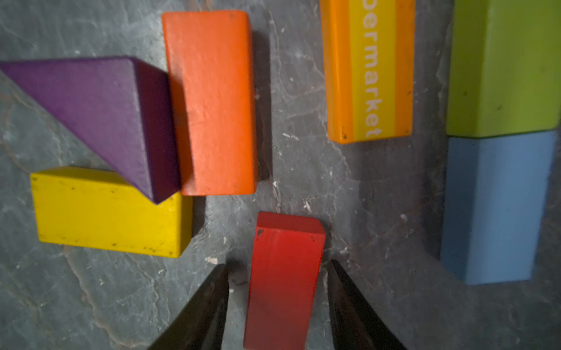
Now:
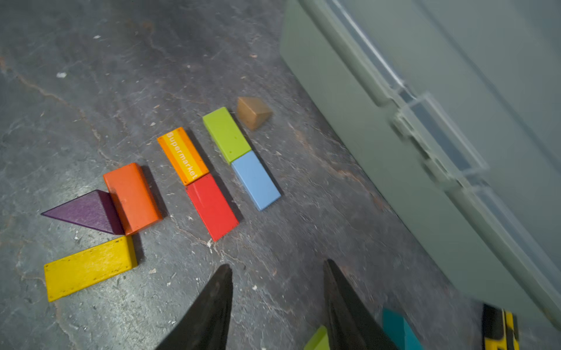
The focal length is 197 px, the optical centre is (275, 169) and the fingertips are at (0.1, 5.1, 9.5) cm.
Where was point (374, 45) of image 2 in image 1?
out of view
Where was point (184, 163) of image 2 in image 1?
[366, 81]
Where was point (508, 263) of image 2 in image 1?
out of view
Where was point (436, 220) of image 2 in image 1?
out of view
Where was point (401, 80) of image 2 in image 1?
out of view
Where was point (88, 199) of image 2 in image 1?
[112, 77]
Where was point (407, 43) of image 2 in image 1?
out of view
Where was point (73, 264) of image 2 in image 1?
[80, 200]
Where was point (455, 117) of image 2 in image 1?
out of view
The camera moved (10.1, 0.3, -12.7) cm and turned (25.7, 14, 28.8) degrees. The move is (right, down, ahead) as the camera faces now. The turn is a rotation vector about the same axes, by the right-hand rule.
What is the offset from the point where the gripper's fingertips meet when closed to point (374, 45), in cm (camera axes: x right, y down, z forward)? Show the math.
Match in image 1: out of view, so can't triangulate
Estimated depth ~ 18.2 cm
Right of the camera ~ 9.2 cm
Down from the camera ~ -10.8 cm
Offset = (right, down, depth) - fingertips = (9.2, -10.8, 18.2) - (0.1, 5.1, 9.5) = (9.1, -15.9, 8.7) cm
Between the fingers? no
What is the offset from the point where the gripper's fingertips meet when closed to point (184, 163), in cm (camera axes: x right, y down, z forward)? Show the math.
Match in image 1: (366, 81)
Lens distortion: small
With the camera's turn undone = (366, 81) rotated by (-25.7, -14, -28.8) degrees = (283, 158)
Disparity in x = 283 - 184 = 99 px
Pixels from centre = 283 - 275 = 8 px
Depth = (focal length * move right - pixels from centre * move ahead) / disparity = (197 * 10.1 - 8 * (-12.7)) / 99 = (1989.7 - (-101.6)) / 99 = 2091.3 / 99 = 21.1 cm
Right of the camera = (x - centre x) * depth / focal length = (184 - 275) * 21.1 / 197 = -9.7 cm
Down from the camera = (y - centre y) * depth / focal length = (163 - 169) * 21.1 / 197 = -0.6 cm
Offset = (right, down, depth) - fingertips = (-9.7, -0.6, 21.1) - (0.1, 5.1, 9.5) = (-9.8, -5.7, 11.6) cm
Between the fingers? no
